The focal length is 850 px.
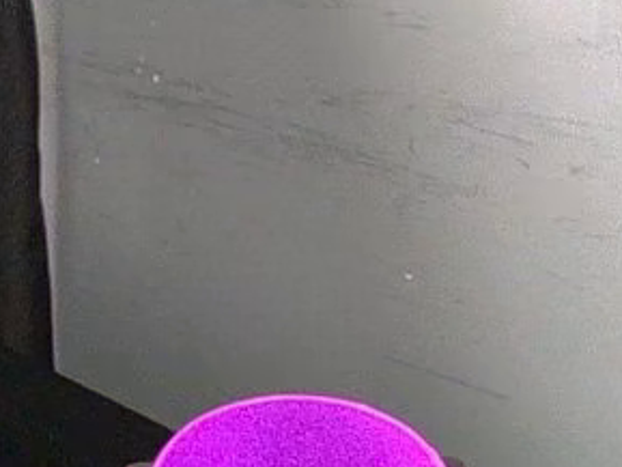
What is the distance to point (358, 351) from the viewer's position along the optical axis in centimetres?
86.9

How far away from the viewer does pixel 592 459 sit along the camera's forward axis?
30.49 inches

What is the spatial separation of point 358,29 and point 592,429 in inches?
16.09

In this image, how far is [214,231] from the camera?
92.1cm

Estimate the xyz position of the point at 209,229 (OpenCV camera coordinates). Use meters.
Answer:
(-0.112, -0.006, 0.924)

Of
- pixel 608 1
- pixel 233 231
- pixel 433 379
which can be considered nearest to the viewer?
pixel 608 1

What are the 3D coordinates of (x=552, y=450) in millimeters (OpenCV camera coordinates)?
(214, 193, 792)

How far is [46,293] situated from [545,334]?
60.2 centimetres

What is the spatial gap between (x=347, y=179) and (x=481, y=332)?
7.36 inches

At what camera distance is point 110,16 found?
91.8cm

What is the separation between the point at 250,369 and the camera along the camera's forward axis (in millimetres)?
948

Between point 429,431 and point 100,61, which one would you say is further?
point 100,61

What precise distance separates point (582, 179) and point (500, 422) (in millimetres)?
244

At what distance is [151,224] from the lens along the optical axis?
3.171 ft

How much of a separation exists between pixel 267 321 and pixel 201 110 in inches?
9.33

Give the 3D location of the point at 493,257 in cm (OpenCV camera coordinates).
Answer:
(16.0, 2.0, 76.9)

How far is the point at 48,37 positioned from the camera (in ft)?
3.167

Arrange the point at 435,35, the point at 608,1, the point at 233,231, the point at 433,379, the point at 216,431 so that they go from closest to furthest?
the point at 216,431 < the point at 608,1 < the point at 435,35 < the point at 433,379 < the point at 233,231

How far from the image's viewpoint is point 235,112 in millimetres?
866

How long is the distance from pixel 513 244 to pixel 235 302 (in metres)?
0.319

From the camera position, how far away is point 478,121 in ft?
2.434

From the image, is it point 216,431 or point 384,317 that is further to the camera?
point 384,317
